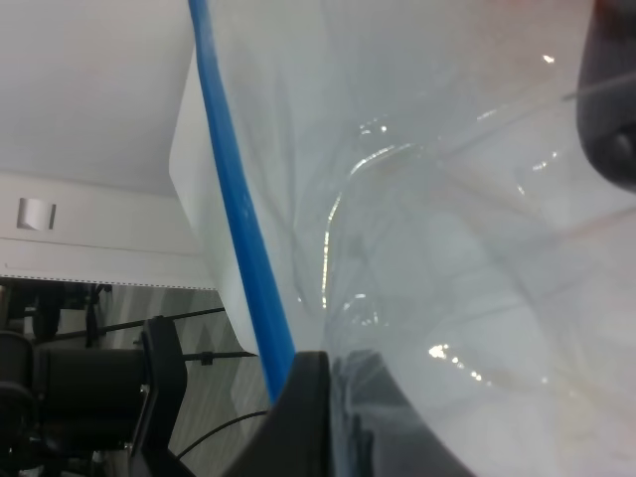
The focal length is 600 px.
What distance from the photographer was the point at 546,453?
0.255 m

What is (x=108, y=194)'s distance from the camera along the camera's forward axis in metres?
1.422

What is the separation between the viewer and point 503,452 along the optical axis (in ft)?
0.879

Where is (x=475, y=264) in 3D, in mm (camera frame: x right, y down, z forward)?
(81, 11, 304)

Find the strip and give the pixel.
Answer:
(238, 219)

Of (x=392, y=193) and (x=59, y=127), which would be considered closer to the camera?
(x=392, y=193)

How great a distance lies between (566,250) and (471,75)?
0.375ft

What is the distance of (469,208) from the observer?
1.025ft

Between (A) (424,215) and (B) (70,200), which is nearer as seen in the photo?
(A) (424,215)

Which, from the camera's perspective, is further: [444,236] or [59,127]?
[59,127]

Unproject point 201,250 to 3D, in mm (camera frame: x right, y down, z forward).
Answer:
(-130, 10, 681)

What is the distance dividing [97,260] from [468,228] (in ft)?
4.607

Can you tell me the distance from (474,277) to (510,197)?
4.4 cm

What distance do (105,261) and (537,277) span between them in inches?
56.97

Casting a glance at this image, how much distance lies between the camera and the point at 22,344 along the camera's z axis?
21.08 inches

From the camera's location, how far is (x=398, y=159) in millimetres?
363

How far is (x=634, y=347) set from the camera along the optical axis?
23.2 centimetres

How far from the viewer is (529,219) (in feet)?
0.922
